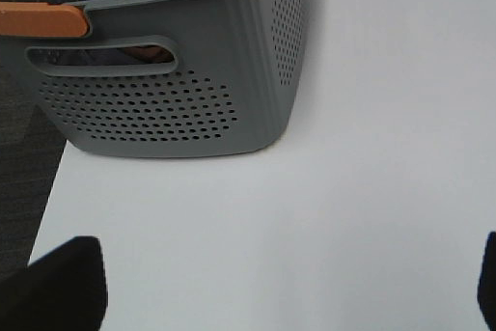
Q: If the camera swivels sideways, in which direction, left or right, is the orange strip at <25, 19> lost before it is ever centred?
A. left
B. right
A: B. right
Q: Which vertical edge of the frame is the closest one to the orange strip at <25, 19>, left or right?
A. right
B. left
A: B. left
